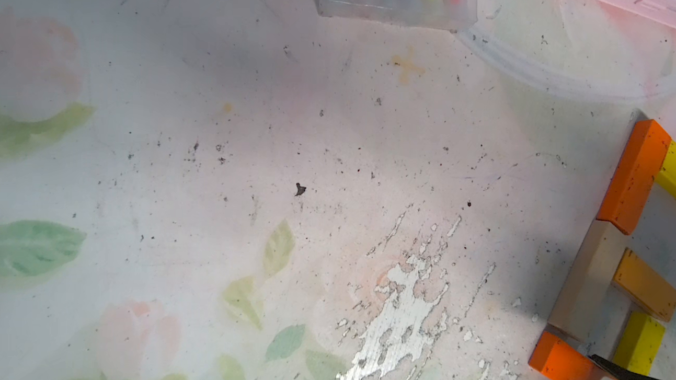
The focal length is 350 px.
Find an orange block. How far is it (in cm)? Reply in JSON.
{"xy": [643, 157], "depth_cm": 28.6}
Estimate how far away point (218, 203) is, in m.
0.19
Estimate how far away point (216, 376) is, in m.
0.20
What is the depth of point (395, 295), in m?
0.23
